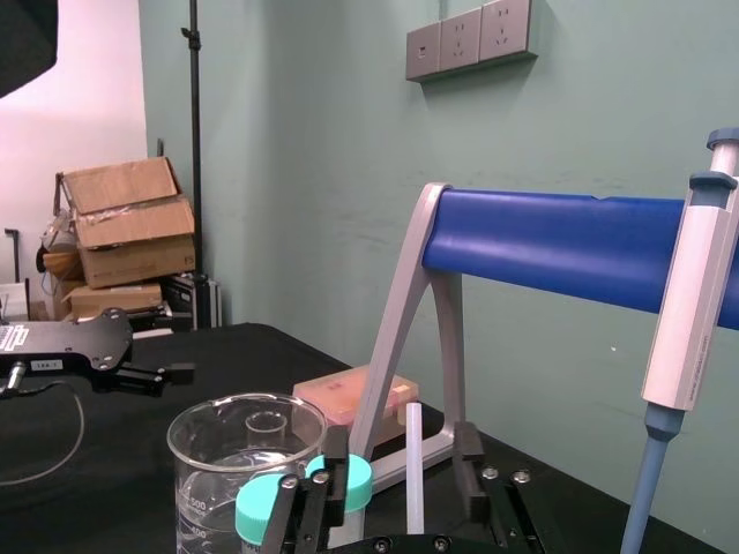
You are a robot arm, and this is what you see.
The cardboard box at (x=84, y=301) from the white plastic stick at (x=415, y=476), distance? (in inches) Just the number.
69.5
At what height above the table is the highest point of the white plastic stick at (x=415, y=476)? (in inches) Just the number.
6.8
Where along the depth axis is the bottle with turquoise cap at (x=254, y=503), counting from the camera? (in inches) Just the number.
7.9
